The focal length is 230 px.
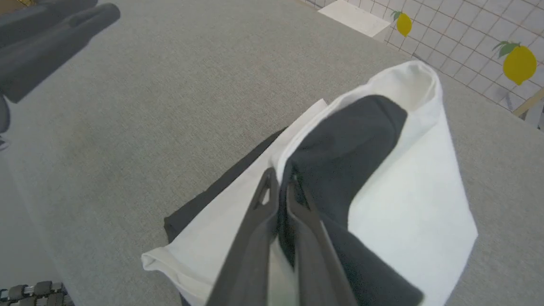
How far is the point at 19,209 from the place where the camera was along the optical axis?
0.219 meters

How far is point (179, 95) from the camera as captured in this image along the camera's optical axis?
0.943 feet

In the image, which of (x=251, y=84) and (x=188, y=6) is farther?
(x=188, y=6)

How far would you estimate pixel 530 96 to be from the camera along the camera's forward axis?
57.2 centimetres

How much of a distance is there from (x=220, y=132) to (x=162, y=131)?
6.7 cm

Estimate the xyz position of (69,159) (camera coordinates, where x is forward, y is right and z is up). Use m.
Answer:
(0.245, -0.218, -0.007)

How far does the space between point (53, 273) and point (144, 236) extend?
0.275 feet

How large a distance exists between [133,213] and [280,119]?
170mm

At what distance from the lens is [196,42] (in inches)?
13.68

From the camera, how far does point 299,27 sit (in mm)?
362

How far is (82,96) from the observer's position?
11.74 inches

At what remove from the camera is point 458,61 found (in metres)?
0.657

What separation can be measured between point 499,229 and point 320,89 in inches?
8.53

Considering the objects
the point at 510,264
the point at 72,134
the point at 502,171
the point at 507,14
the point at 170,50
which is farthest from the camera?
the point at 507,14

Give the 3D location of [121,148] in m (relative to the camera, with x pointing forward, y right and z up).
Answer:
(0.251, -0.163, 0.005)

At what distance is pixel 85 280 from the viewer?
0.182 meters

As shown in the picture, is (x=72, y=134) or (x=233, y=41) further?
(x=233, y=41)

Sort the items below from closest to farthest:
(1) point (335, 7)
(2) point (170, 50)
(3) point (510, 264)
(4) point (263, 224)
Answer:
(4) point (263, 224)
(3) point (510, 264)
(2) point (170, 50)
(1) point (335, 7)

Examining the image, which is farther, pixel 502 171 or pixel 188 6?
pixel 188 6

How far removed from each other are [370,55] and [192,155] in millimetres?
269

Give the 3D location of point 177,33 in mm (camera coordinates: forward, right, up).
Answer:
(366, -150, 190)

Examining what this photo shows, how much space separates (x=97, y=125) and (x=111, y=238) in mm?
143

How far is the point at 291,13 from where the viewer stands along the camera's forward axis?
39.0 cm
